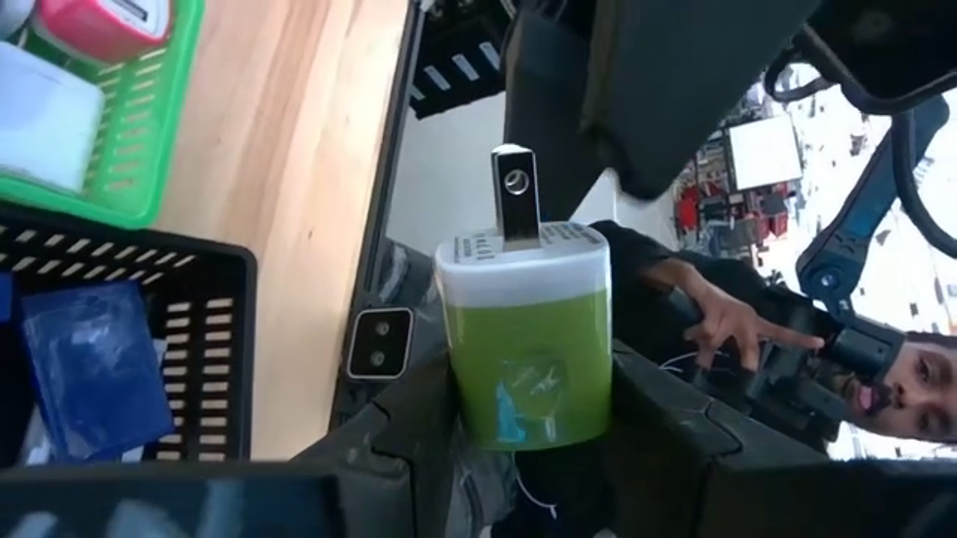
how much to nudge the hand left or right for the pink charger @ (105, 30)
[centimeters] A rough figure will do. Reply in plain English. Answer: 15 centimeters left, roughly.
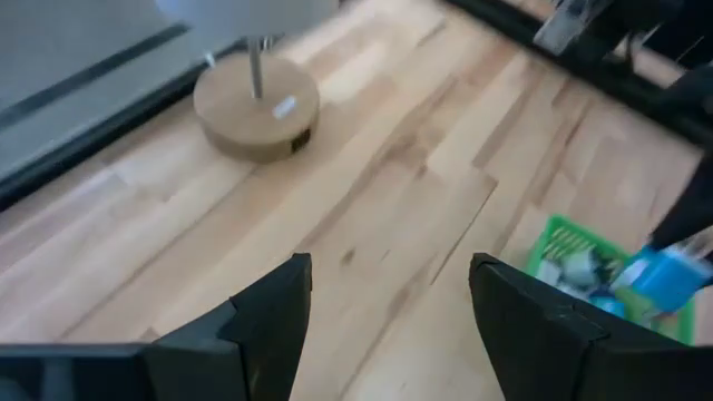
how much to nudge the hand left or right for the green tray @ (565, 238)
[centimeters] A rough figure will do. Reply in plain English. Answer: 20 centimeters right, roughly.
